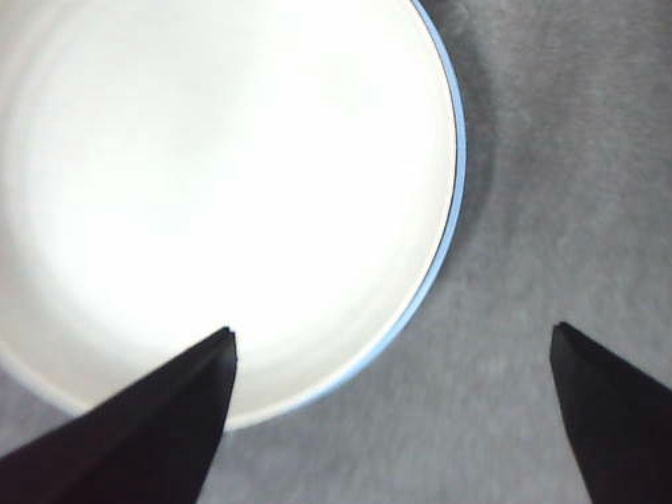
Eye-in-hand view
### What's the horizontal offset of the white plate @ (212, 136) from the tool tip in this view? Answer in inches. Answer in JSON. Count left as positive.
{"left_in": 3.1}

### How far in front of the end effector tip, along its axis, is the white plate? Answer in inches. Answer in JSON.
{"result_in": 5.9}

